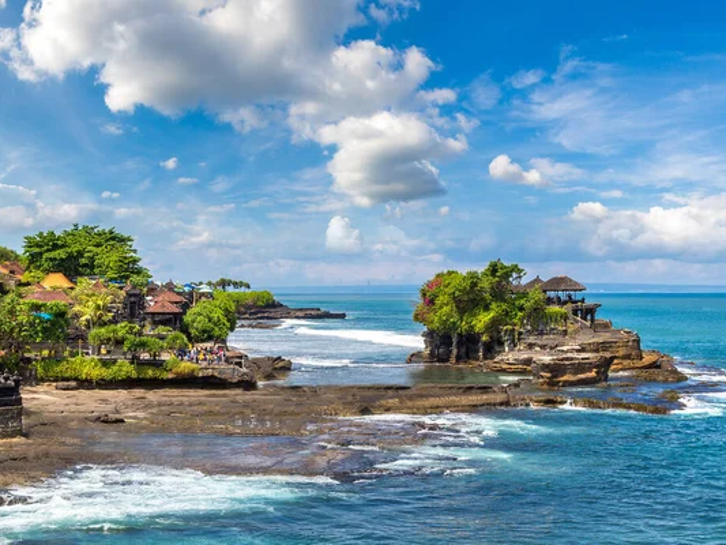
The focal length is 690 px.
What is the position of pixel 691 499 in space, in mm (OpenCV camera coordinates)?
(14522, 10039, 30379)

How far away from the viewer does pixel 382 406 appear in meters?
48.6

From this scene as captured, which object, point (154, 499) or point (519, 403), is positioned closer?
point (154, 499)

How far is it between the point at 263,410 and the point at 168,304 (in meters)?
34.9

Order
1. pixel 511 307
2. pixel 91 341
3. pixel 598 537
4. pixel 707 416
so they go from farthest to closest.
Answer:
pixel 511 307 → pixel 91 341 → pixel 707 416 → pixel 598 537

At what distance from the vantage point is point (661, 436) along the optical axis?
1649 inches

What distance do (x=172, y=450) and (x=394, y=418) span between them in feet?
51.2

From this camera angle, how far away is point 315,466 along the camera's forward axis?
33.2m

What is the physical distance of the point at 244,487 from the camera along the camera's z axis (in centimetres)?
3015

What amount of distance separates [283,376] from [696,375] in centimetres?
4186

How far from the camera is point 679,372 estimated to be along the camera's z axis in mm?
67594

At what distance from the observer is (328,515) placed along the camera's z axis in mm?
27192

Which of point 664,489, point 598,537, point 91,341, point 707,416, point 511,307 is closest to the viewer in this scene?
point 598,537

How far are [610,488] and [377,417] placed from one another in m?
17.8

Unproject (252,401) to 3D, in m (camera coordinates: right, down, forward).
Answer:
(-7.92, 9.25, 49.44)

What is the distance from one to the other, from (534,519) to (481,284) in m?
53.5

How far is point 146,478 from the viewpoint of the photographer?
3053cm

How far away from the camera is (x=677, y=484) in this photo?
3258 cm

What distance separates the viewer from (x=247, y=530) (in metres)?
25.4

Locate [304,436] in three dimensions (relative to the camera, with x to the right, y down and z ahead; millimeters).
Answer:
(-3378, 9479, 39734)

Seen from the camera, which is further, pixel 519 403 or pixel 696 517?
pixel 519 403

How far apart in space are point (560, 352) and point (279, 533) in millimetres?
46915
